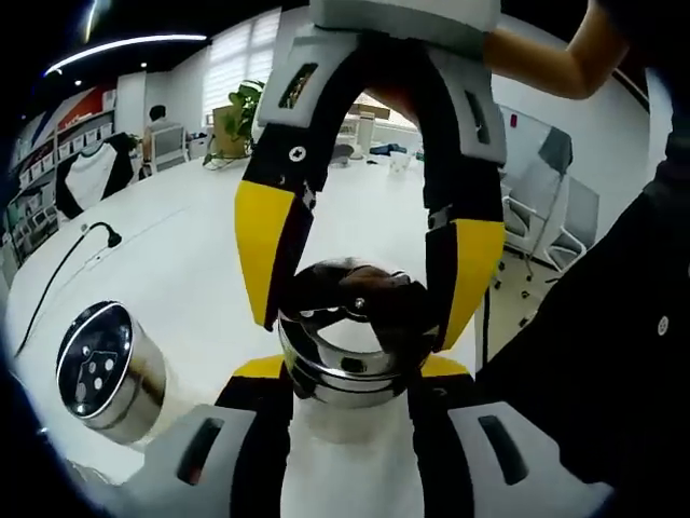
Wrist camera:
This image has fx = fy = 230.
(1) Checking: how far is the point at [224, 239] from the point at [174, 218]? I need it in m. Return JSON.
Solution: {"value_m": 0.180}
(2) Can you measure the point at [508, 310] to the point at [314, 329]? I need it in m. Return JSON.
Solution: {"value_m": 1.703}
(3) The point at [274, 283] is how far from the point at [513, 329]? I need it in m. Return JSON.
Solution: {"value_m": 1.610}
